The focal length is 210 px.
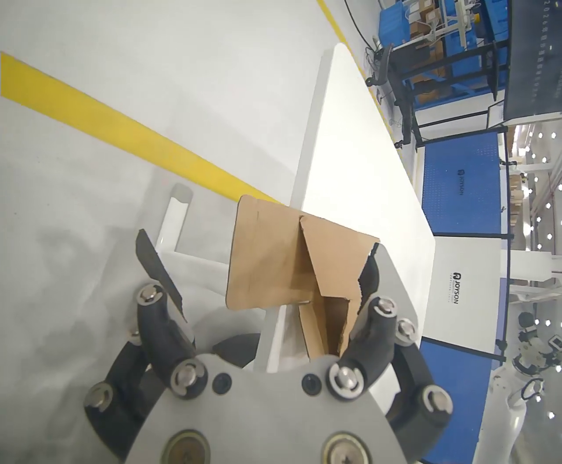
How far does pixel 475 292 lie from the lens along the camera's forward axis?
2.424 meters

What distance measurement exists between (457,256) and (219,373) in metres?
3.620

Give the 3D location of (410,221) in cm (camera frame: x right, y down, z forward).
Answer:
(35.3, -3.5, 51.1)

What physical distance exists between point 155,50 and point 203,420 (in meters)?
0.928

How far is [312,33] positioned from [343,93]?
149.9 centimetres

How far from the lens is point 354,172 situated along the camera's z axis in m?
0.252

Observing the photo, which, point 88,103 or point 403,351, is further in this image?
point 88,103

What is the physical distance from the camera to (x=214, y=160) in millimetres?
797

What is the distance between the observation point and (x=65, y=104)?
1.589 feet

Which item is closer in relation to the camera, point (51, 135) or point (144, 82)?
point (51, 135)

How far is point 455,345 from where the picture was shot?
2.433 metres

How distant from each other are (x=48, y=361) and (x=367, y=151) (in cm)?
82.4

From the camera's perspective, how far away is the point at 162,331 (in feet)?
0.238

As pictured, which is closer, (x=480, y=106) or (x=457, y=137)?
(x=480, y=106)

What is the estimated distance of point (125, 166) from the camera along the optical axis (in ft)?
1.944

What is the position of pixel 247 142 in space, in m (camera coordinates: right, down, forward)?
(-0.090, -0.407, 0.908)

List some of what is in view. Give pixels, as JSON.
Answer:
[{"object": "carton", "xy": [273, 259]}]

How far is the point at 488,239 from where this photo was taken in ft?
8.062
